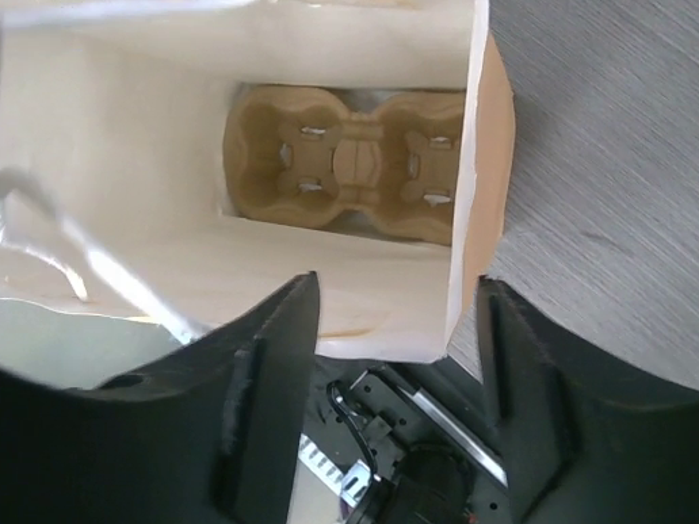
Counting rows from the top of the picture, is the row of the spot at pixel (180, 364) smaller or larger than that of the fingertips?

Larger

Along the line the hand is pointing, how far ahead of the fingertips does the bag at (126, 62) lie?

17.7cm

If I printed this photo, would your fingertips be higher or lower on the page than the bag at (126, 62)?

Lower

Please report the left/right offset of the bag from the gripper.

Left by 15.8cm

